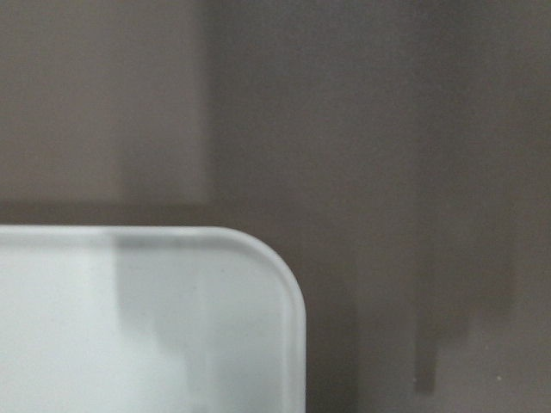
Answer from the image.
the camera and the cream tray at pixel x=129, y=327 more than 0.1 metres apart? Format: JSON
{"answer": true}
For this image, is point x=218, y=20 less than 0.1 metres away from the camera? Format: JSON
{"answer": false}
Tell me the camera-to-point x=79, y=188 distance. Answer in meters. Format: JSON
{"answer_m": 0.166}
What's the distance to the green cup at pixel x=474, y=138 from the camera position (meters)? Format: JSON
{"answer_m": null}
